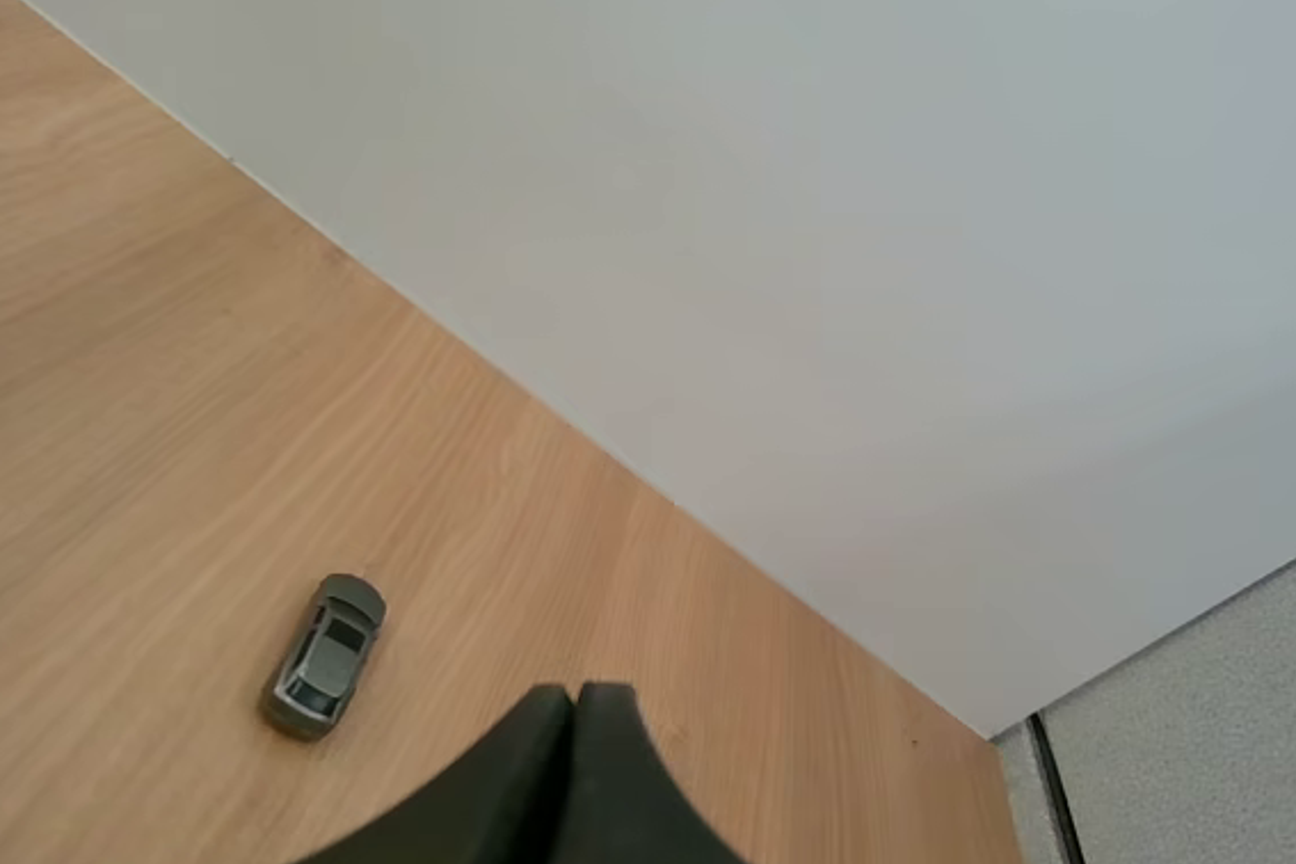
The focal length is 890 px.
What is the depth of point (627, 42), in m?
0.411
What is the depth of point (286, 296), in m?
0.431
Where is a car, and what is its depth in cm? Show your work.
Pixel: (312, 691)
Endpoints: (293, 640), (360, 674)
Apparent span = √((360 − 293)² + (674 − 640)²) = 75 px
True span ≈ 2.5 cm
Distance from the camera = focal length × true span / apparent span = 890 × 2.5 / 75 = 29.7 cm
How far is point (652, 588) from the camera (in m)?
0.483
